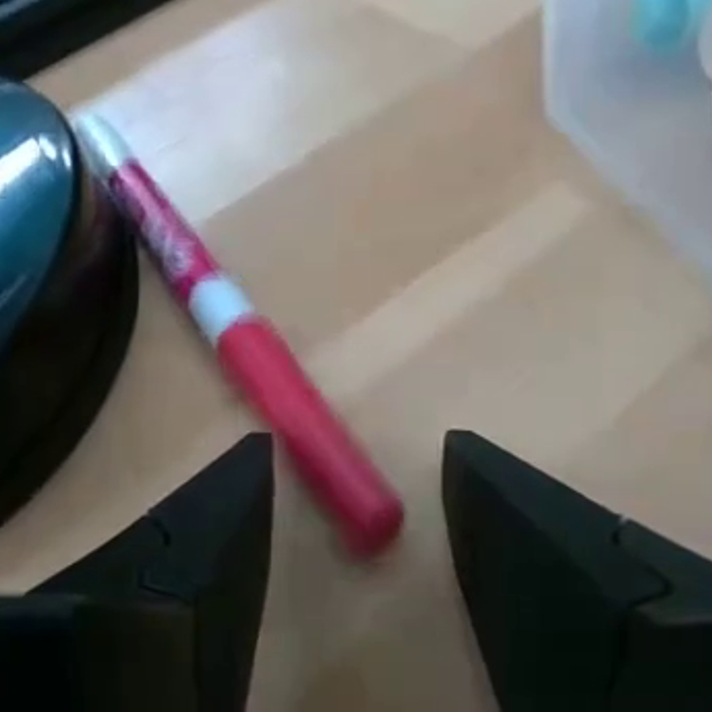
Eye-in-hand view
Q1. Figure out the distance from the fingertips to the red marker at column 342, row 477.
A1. 0.4 centimeters

